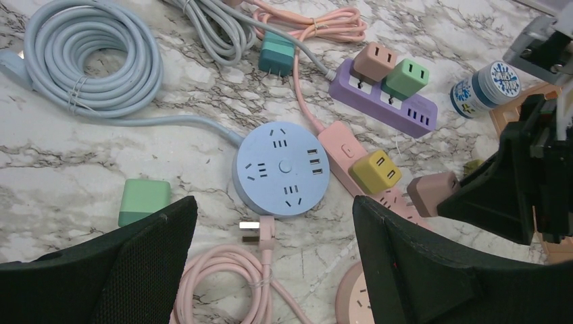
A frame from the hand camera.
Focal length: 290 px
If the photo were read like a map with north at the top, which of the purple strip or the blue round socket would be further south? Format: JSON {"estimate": "the blue round socket"}
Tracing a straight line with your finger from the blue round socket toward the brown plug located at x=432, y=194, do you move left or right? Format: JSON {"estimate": "right"}
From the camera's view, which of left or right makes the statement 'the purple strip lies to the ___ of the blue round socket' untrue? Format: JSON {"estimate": "left"}
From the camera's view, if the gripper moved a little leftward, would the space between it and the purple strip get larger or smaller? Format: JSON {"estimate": "larger"}
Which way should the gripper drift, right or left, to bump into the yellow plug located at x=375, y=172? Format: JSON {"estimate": "right"}
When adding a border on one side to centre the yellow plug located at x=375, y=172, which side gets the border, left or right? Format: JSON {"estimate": "right"}
